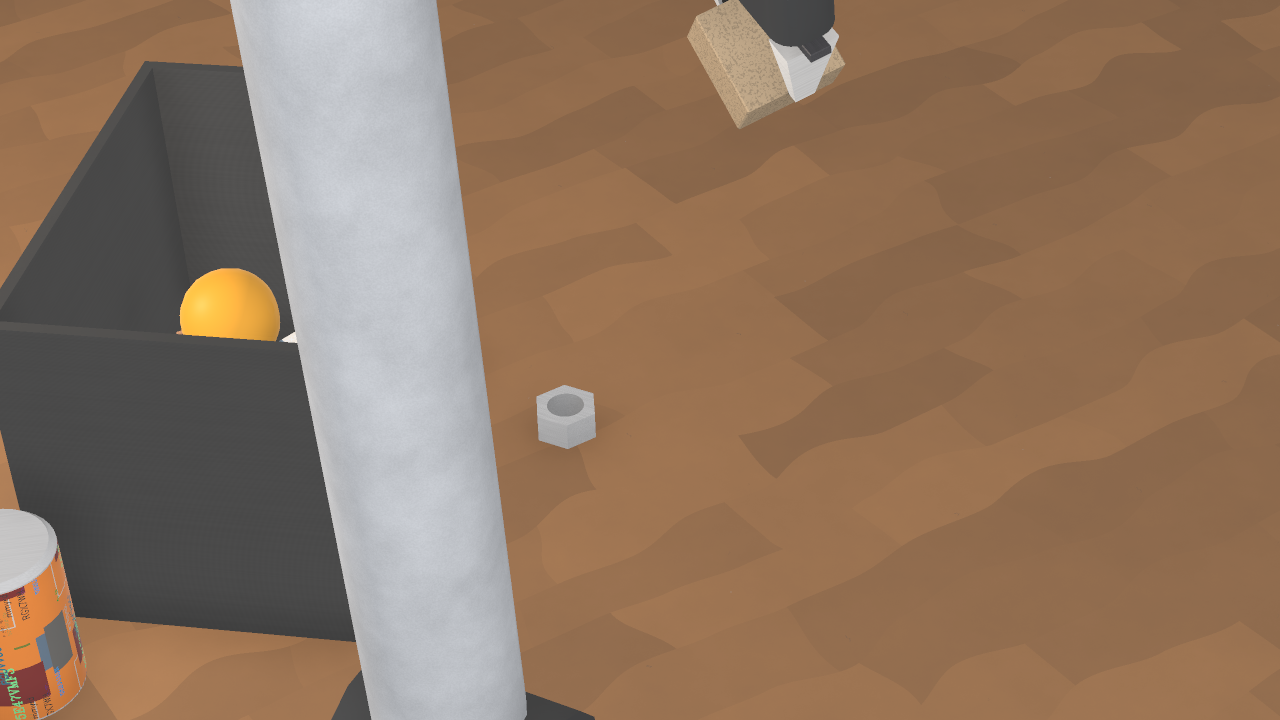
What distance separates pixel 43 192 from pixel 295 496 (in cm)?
58.6

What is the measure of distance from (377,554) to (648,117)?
0.938 metres

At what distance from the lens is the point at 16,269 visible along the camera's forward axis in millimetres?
1335

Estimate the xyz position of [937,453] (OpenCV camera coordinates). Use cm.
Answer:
(19.7, 6.2, 152.7)

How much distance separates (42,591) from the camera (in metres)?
1.302

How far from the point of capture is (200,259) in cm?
161.0

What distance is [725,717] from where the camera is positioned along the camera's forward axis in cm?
134.0

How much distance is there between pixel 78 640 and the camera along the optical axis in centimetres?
135.7

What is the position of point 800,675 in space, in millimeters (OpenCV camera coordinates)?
(95, 187, 1366)

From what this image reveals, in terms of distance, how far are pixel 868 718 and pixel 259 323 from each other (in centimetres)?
46.8

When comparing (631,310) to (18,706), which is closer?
(18,706)

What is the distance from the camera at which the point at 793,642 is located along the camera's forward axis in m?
1.388

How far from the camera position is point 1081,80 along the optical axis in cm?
190.7

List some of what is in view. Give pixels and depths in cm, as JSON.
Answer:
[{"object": "nut", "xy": [566, 416], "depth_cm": 156.6}]

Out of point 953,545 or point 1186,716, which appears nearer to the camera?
point 1186,716

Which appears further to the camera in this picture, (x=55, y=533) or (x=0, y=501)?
(x=0, y=501)

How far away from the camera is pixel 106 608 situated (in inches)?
55.58

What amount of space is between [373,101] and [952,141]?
1.060 meters
